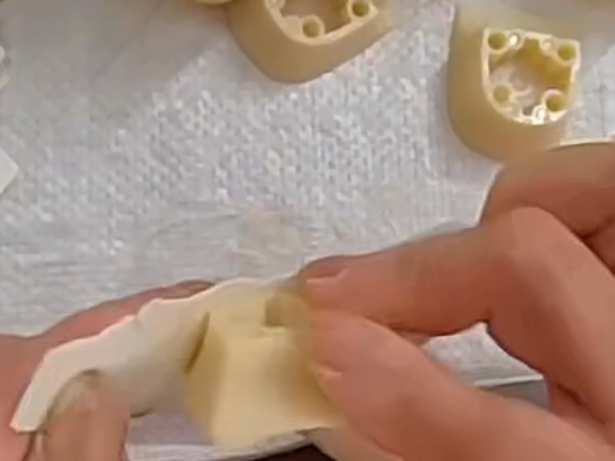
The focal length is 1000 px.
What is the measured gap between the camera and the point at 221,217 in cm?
29.2

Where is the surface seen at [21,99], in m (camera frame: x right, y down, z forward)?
(-0.082, -0.038, 0.289)

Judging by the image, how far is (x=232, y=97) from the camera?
0.298 metres

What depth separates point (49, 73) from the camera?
29.2cm

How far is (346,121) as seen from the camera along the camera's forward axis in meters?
0.302

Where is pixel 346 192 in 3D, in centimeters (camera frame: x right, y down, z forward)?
(1.2, -1.1, 29.8)

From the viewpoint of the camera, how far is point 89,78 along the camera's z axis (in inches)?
11.53

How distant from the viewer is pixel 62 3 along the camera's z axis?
0.297 metres

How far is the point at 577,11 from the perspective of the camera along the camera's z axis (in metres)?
0.314

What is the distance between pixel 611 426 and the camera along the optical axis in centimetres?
16.6

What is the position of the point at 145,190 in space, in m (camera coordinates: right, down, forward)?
(-0.047, -0.011, 0.290)

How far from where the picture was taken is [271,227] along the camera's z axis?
0.294 meters
